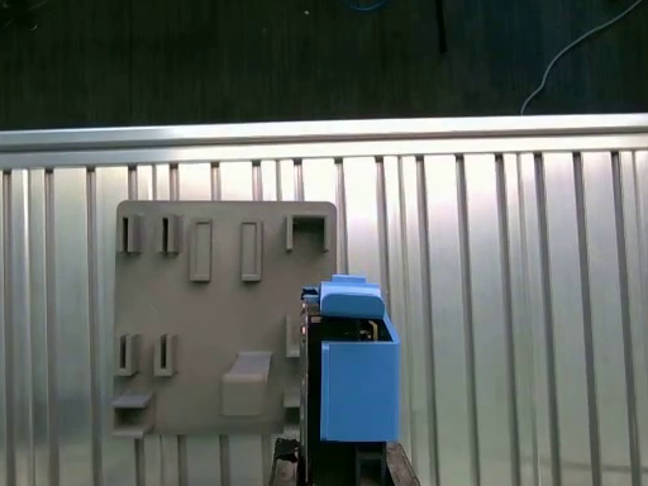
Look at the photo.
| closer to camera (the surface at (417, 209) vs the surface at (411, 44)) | surface at (417, 209) |
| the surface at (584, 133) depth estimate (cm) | 50.7 |
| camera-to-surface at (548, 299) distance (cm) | 49.3 |
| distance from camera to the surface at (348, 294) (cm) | 12.5 |
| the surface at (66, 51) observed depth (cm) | 128.4 |
